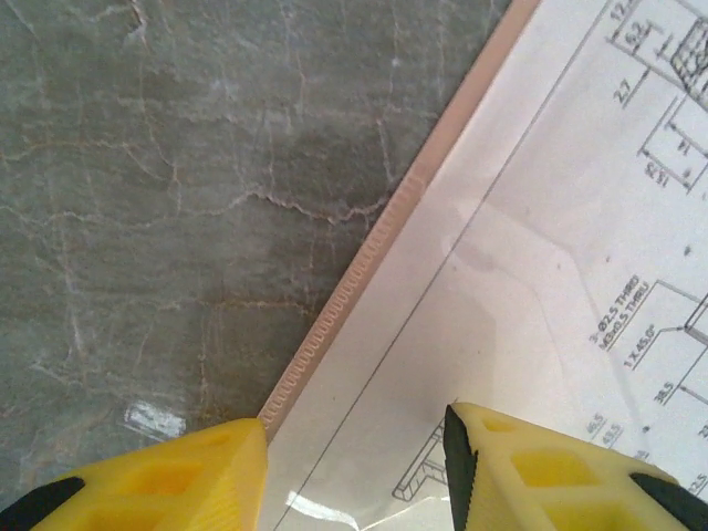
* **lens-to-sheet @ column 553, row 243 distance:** 9.4 centimeters.
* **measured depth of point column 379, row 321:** 9.6 centimeters.
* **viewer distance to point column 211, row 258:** 9.1 centimeters.
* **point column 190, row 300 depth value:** 9.3 centimeters.
